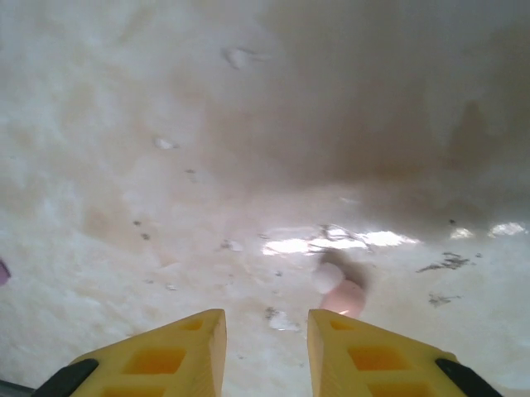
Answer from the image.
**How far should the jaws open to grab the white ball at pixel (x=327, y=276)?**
It's about 1.2 centimeters across.

